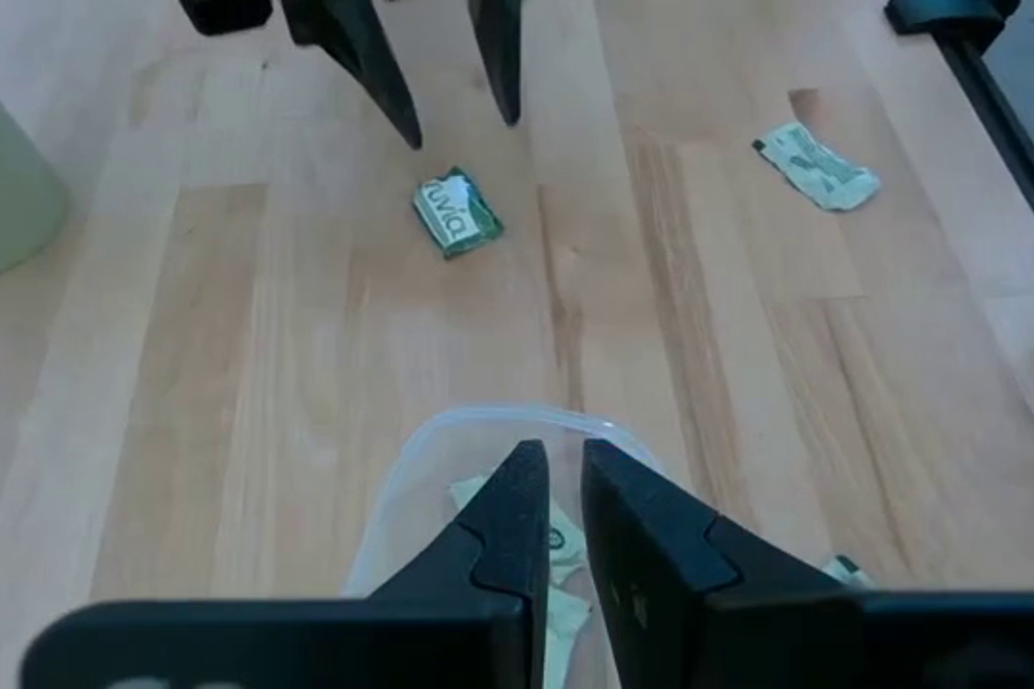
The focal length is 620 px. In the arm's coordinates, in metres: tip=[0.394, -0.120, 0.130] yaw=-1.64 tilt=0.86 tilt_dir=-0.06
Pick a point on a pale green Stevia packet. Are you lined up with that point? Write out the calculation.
Pale green Stevia packet: at (464, 226)
Spot straight below the gripper: (535, 584)
Offset right in the picture ≈ -0.030 m
Offset up in the picture ≈ 0.160 m
Picture right, in the arm's axes = (cos(yaw), sin(yaw)) = (cos(-1.64), sin(-1.64)) = (-0.069, -0.998)
Picture up, in the arm's axes = (-sin(yaw), cos(yaw)) = (0.998, -0.069)
Move = offset right · picture right + offset up · picture up = -0.030 · (-0.069, -0.998) + 0.160 · (0.998, -0.069) = (0.162, 0.019) m
Target = tip + move = (0.394, -0.120) + (0.162, 0.019) = (0.556, -0.101) m
Length of the move = √(0.162² + 0.019²) = 0.163 m
Lined up (within 0.02 m)? 0.163 ≥ 0.02, so no
